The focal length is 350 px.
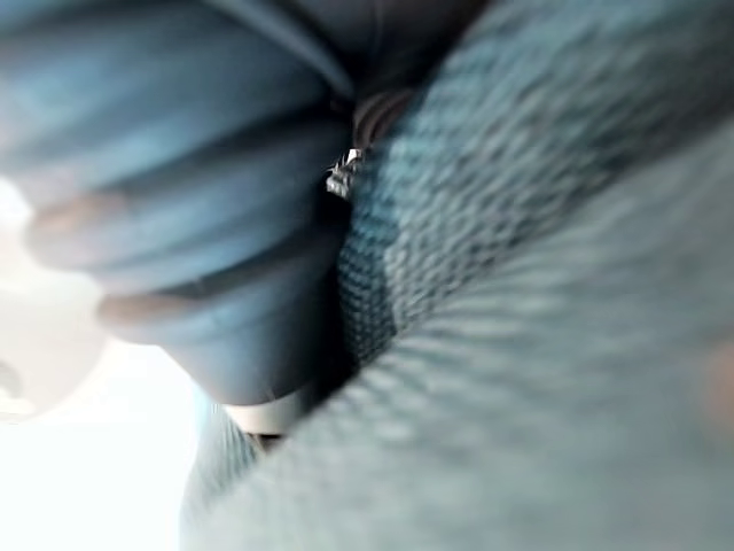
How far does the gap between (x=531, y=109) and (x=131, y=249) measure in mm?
83

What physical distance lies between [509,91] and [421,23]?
2.8cm

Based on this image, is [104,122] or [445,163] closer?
[104,122]

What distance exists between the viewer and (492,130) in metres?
0.08

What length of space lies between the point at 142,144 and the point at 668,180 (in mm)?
112

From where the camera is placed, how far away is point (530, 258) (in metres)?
0.07

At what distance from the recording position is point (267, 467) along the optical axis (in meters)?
0.08

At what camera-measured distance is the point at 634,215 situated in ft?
0.28

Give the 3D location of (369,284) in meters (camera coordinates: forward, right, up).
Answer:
(0.073, 0.002, 0.001)

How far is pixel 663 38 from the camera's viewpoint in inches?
2.44

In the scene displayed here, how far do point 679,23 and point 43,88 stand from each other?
10.4 cm

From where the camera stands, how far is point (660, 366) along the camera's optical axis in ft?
0.17

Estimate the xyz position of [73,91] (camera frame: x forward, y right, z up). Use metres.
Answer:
(0.048, -0.040, 0.028)

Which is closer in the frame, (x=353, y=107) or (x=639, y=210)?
(x=353, y=107)

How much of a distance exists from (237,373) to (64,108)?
0.169ft

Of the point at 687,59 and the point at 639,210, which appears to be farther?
the point at 639,210

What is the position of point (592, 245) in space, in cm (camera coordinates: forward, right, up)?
(9.1, 6.2, 1.2)

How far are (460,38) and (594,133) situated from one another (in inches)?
1.45

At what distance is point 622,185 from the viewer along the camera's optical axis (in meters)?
0.09

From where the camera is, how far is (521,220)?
81 mm

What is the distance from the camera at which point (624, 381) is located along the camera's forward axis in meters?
0.05
